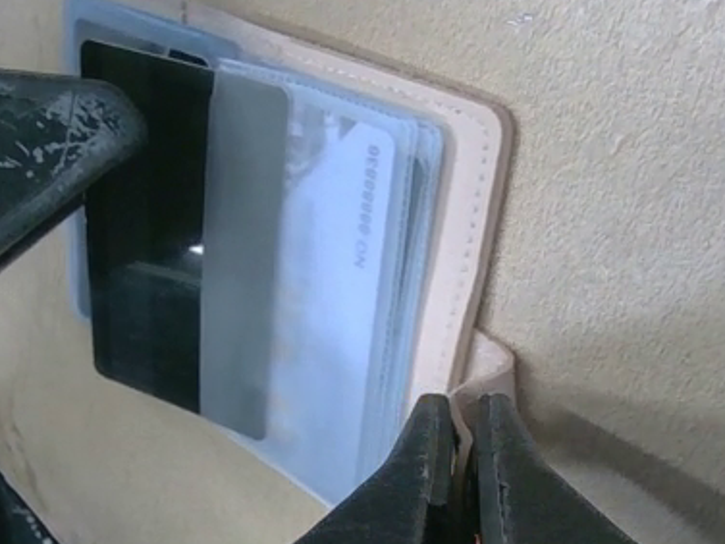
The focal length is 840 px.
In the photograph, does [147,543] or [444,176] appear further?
[147,543]

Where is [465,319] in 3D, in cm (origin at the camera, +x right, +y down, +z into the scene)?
(2.0, 0.9, 15.8)

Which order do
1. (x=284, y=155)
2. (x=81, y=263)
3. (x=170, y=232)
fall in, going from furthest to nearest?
(x=81, y=263), (x=170, y=232), (x=284, y=155)

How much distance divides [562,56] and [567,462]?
72 millimetres

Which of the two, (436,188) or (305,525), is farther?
(305,525)

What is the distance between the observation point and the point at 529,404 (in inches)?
6.07

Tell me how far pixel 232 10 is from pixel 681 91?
0.113 meters

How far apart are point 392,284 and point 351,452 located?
0.145ft

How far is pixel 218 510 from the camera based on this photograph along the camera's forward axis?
254 millimetres

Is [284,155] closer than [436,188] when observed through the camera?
No

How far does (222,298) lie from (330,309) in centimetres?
3.5

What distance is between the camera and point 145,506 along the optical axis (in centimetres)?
29.2

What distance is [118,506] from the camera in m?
0.309

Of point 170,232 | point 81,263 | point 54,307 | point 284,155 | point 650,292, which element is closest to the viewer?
point 650,292

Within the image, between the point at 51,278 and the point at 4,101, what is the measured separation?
148 mm

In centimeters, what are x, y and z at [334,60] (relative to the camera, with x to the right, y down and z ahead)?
(-0.5, -4.2, 17.3)

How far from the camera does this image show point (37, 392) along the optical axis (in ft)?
1.129

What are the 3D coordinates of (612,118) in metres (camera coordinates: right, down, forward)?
(0.040, -0.024, 0.130)

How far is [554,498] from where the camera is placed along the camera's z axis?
0.092 metres

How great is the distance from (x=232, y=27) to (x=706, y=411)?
13.3 centimetres

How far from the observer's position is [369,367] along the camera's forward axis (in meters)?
0.179

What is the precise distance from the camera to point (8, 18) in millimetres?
287

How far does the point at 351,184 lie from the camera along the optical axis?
0.171m
